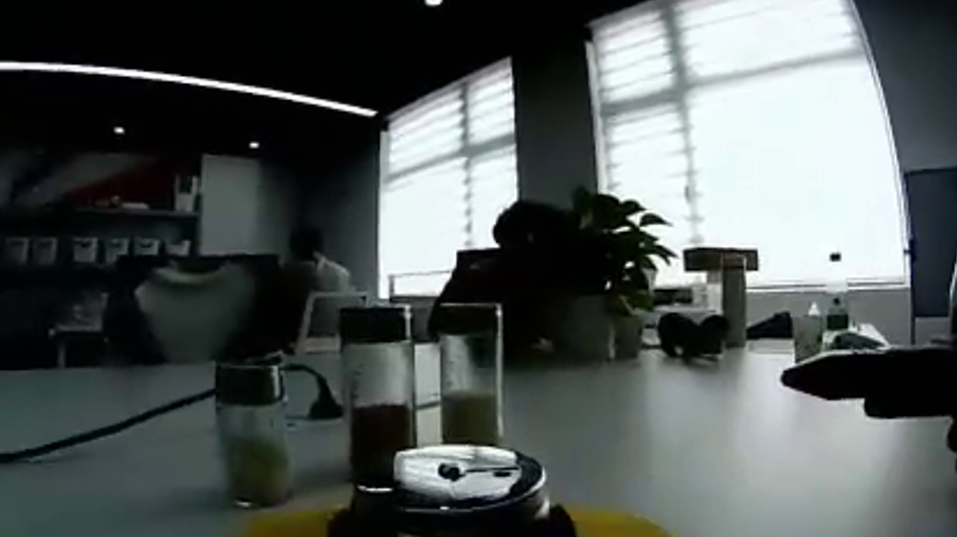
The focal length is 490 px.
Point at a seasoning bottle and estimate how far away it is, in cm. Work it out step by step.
Location: (376, 332)
Edge pixels: (343, 396), (412, 392)
Size in the image = √((412 - 343)² + (396 - 392)²) = 69 px
Actual size ≈ 5.0 cm
Distance from the camera = focal length · actual size / size in the image = 490 · 5.0 / 69 = 35.5 cm
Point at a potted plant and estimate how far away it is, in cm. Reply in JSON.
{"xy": [622, 253], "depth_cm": 99.0}
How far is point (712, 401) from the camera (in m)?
0.514
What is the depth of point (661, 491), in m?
0.277
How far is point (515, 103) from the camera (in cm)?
317.4
